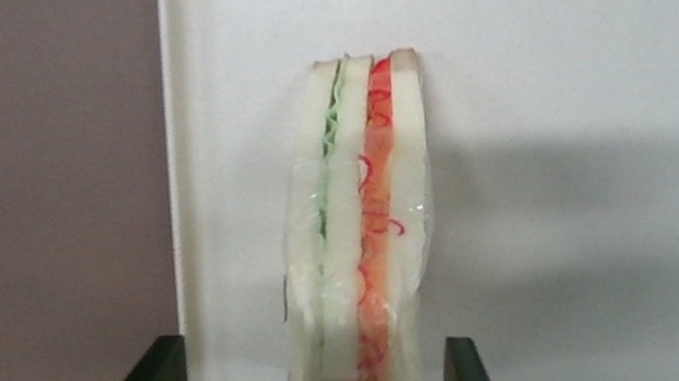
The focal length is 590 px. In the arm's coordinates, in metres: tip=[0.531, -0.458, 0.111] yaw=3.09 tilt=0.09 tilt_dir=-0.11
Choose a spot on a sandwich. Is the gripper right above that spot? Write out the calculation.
Sandwich: pixel (360, 238)
Where the gripper would land: (328, 328)
Offset right in the image ≈ 0.008 m
Offset up in the image ≈ 0.022 m
Image right, in the arm's axes = (cos(yaw), sin(yaw)) = (cos(3.09), sin(3.09)) = (-0.999, 0.052)
Image up, in the arm's axes = (-sin(yaw), cos(yaw)) = (-0.052, -0.999)
Move = offset right × image right + offset up × image up = 0.008 × (-0.999, 0.052) + 0.022 × (-0.052, -0.999) = (-0.009, -0.022) m
Target = tip + move = (0.531, -0.458) + (-0.009, -0.022) = (0.522, -0.480) m
Length of the move = √((-0.009)² + (-0.022)²) = 0.024 m
Lined up (within 0.02 m)? 0.024 ≥ 0.02, so no
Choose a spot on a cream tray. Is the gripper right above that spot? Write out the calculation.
Cream tray: pixel (630, 178)
Where the gripper would land: (328, 328)
Offset right in the image ≈ 0.121 m
Offset up in the image ≈ 0.032 m
Image right, in the arm's axes = (cos(yaw), sin(yaw)) = (cos(3.09), sin(3.09)) = (-0.999, 0.052)
Image up, in the arm's axes = (-sin(yaw), cos(yaw)) = (-0.052, -0.999)
Move = offset right × image right + offset up × image up = 0.121 × (-0.999, 0.052) + 0.032 × (-0.052, -0.999) = (-0.123, -0.026) m
Target = tip + move = (0.531, -0.458) + (-0.123, -0.026) = (0.408, -0.484) m
Length of the move = √((-0.123)² + (-0.026)²) = 0.126 m
Lined up (within 0.02 m)? 0.126 ≥ 0.02, so no
